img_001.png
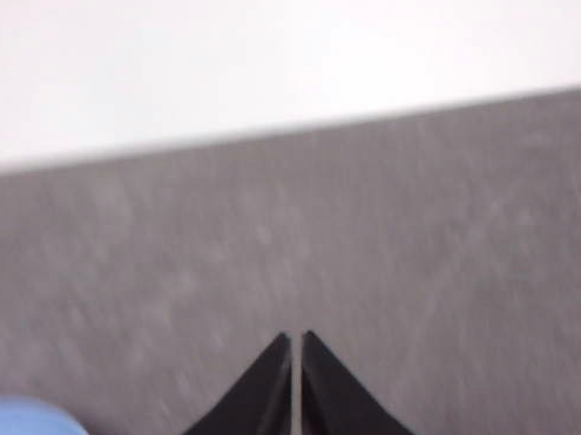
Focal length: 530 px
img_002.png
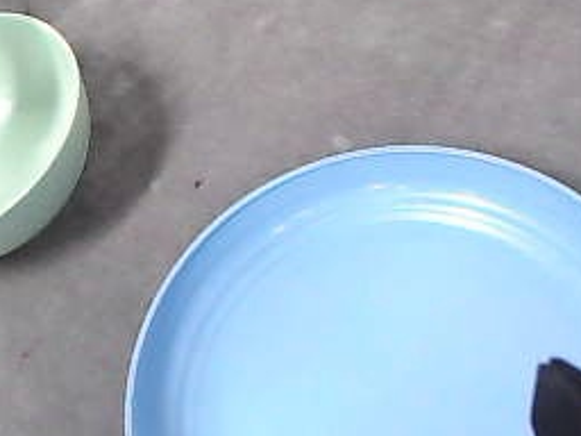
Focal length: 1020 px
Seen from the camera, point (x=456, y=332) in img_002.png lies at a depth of 40.2 cm.
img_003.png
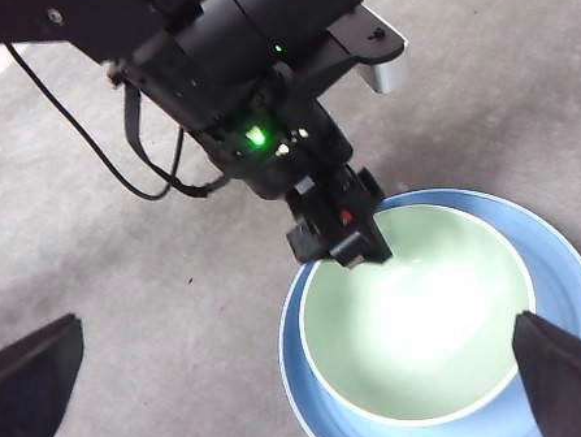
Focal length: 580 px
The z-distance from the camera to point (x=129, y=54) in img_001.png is 66.6 cm.
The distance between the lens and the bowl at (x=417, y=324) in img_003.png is 39.2 cm.
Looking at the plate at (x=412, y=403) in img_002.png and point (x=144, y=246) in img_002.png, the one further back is point (x=144, y=246) in img_002.png.
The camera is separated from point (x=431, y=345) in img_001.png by 33.6 cm.
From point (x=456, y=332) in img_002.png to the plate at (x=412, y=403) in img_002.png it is 3.3 cm.
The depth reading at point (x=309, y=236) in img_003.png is 33.2 cm.
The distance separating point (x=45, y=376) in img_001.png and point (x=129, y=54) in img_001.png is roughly 43.6 cm.
